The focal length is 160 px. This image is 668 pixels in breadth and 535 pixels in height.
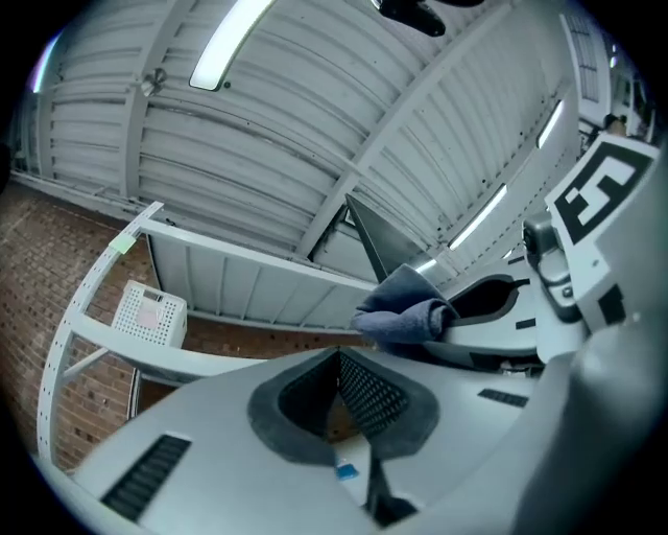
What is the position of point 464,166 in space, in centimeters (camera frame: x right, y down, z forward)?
(164.1, -130.4, 143.3)

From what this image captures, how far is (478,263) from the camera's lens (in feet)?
10.092

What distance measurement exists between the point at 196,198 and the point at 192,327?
1251 millimetres

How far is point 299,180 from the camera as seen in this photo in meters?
1.351

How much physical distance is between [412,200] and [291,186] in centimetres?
140.2

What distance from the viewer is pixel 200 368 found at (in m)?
0.267

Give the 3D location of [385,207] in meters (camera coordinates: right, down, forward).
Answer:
(0.600, -0.738, 1.733)

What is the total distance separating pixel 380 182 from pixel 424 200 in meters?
0.684

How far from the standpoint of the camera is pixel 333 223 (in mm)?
1554

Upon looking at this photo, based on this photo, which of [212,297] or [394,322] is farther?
[212,297]

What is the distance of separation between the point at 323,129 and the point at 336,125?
0.390 ft

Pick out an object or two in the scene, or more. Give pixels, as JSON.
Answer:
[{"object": "cloth", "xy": [403, 313]}]

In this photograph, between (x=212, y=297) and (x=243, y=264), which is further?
(x=212, y=297)

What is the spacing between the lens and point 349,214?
4.588 feet

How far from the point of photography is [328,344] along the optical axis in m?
1.290

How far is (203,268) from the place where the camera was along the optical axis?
0.600m

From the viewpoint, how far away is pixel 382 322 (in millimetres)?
122

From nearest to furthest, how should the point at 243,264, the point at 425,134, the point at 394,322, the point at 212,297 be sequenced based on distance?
the point at 394,322 → the point at 243,264 → the point at 212,297 → the point at 425,134
